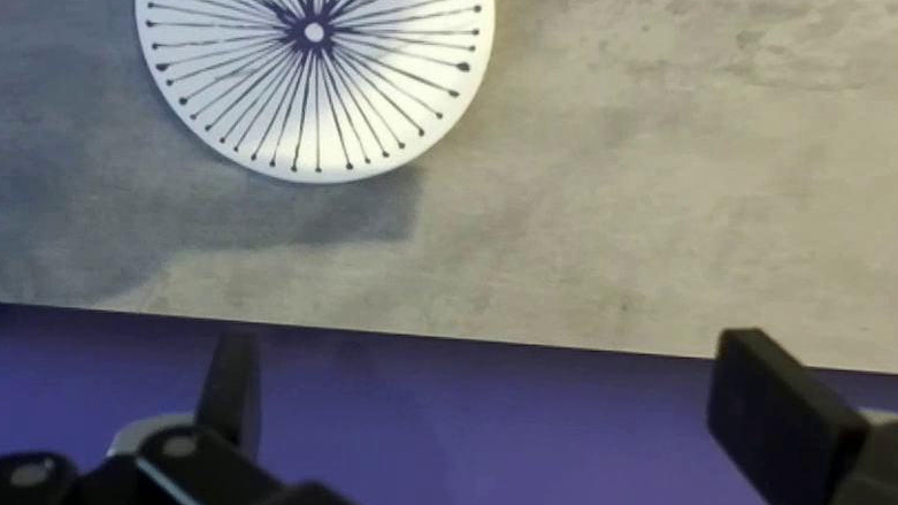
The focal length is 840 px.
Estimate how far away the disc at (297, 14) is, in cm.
24.3
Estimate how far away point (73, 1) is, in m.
0.254
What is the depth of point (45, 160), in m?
0.290
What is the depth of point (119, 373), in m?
0.333
